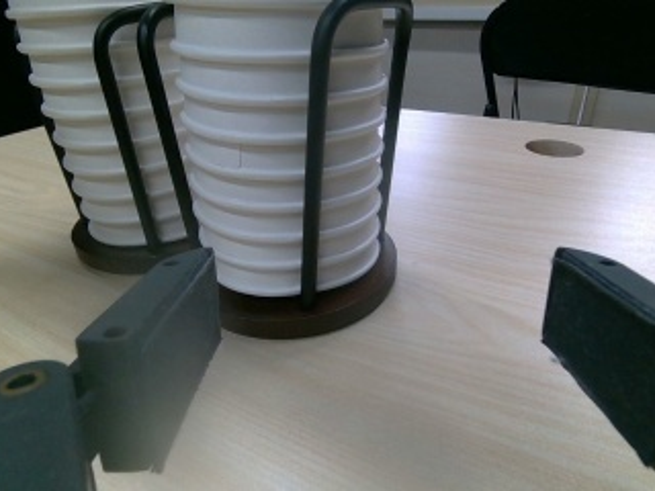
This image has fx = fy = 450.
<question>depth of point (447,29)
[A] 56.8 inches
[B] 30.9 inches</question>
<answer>[A] 56.8 inches</answer>
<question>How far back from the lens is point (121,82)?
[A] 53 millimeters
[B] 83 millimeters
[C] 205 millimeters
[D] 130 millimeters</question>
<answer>[C] 205 millimeters</answer>
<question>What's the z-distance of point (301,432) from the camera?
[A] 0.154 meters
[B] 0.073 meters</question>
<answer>[A] 0.154 meters</answer>
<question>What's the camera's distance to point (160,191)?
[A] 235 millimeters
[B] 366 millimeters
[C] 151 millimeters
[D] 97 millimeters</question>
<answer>[A] 235 millimeters</answer>
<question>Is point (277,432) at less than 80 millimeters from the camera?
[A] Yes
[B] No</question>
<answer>[B] No</answer>
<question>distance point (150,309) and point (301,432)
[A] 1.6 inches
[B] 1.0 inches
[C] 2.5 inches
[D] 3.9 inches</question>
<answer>[D] 3.9 inches</answer>
